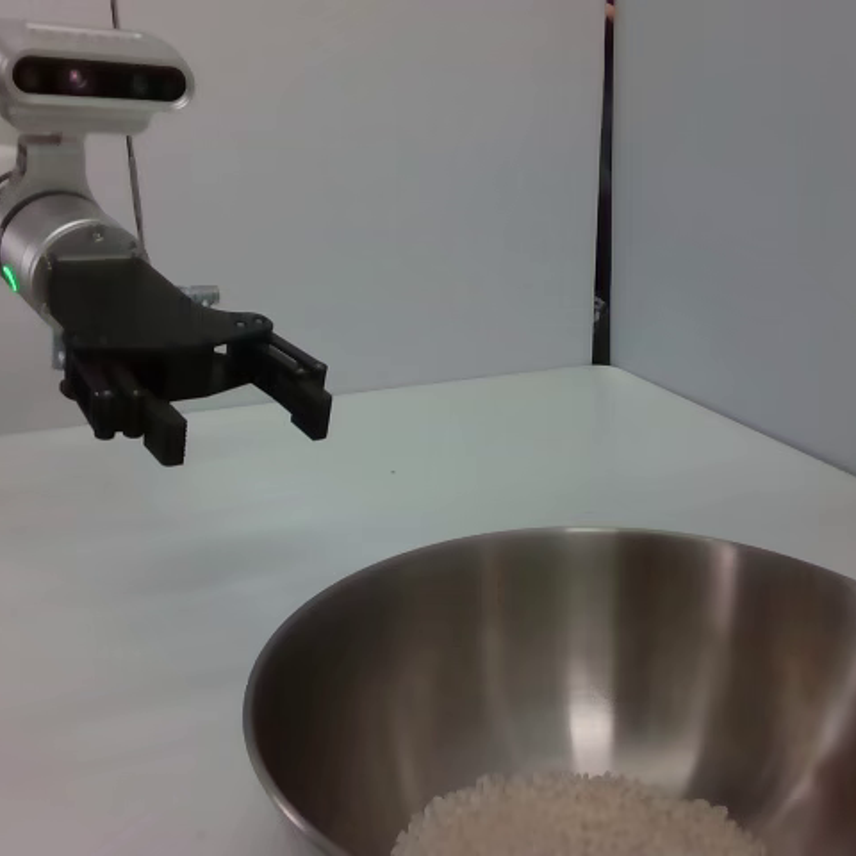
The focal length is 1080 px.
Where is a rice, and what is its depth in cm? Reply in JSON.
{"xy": [578, 817], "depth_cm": 38.4}
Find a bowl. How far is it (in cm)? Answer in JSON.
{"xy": [560, 625], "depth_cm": 42.6}
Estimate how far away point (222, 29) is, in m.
0.84
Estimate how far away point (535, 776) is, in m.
0.41
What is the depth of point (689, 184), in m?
0.88
